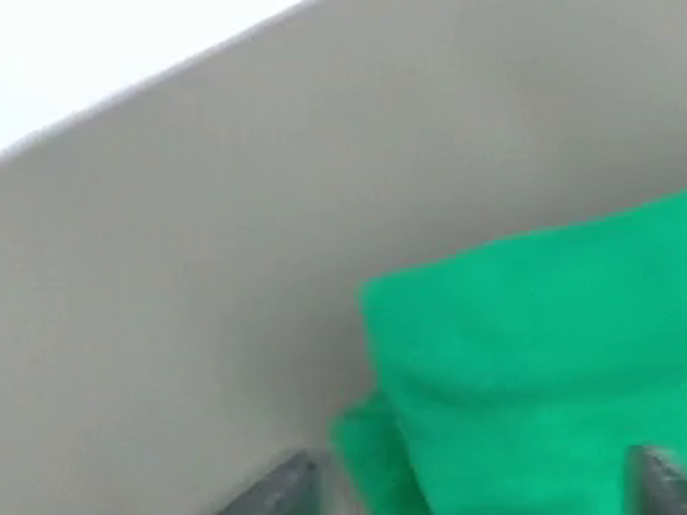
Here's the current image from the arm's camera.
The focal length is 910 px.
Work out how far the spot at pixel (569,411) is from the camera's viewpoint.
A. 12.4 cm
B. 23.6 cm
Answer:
B
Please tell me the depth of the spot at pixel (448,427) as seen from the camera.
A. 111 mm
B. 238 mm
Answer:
B
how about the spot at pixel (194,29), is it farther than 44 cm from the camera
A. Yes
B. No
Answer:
B
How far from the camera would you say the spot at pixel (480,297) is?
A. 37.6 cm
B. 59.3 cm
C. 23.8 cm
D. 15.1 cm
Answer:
C
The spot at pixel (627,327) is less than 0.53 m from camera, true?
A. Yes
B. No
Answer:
A
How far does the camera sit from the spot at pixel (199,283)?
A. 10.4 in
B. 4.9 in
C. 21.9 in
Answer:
A
